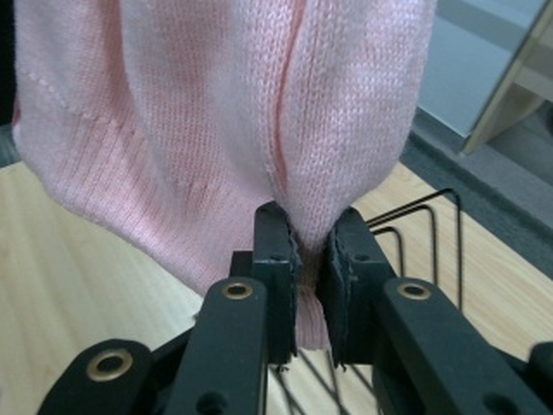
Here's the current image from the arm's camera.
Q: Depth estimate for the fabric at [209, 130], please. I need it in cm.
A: 10.9
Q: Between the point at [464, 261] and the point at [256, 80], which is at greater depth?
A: point at [464, 261]
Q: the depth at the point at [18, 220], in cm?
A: 41.7
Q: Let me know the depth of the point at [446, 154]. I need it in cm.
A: 145.3
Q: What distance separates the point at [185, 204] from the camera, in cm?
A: 13.1
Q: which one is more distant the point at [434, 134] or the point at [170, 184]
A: point at [434, 134]
